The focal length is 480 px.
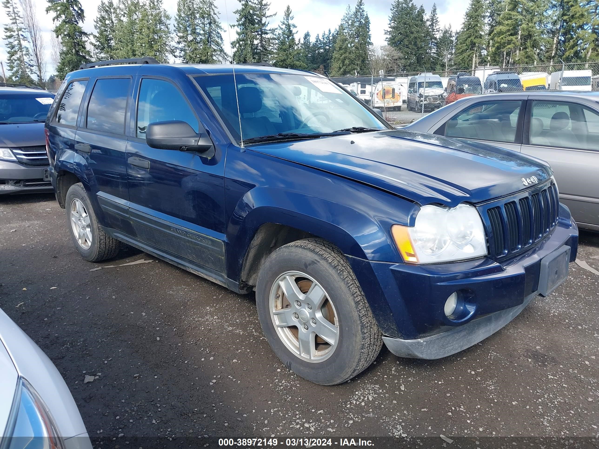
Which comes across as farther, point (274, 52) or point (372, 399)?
point (274, 52)

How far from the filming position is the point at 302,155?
276cm

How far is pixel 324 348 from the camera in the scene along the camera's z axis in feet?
9.02

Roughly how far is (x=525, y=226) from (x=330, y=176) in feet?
3.68

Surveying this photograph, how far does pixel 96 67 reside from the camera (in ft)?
14.6

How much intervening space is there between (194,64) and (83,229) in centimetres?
212

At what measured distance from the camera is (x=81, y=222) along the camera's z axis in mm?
4754

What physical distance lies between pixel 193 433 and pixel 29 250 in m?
3.90

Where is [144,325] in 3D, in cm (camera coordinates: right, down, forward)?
(-113, 73, 346)

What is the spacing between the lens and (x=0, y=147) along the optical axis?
7.37m

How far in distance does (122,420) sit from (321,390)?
1.06 metres

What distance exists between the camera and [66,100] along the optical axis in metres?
4.77

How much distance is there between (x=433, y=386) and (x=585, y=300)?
185 cm

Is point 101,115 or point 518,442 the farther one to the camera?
point 101,115

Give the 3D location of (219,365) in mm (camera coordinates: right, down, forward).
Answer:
(-490, 868, 2924)

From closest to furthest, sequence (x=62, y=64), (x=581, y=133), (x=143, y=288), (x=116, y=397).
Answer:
(x=116, y=397) < (x=143, y=288) < (x=581, y=133) < (x=62, y=64)

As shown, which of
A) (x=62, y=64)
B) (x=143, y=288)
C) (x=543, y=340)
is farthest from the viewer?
(x=62, y=64)

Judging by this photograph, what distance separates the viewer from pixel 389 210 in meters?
2.26

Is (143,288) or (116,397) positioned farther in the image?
(143,288)

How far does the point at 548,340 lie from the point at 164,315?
2.70m

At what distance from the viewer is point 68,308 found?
3762 millimetres

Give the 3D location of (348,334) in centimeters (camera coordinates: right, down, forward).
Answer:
(25, 56, 243)

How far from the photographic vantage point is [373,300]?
7.64ft
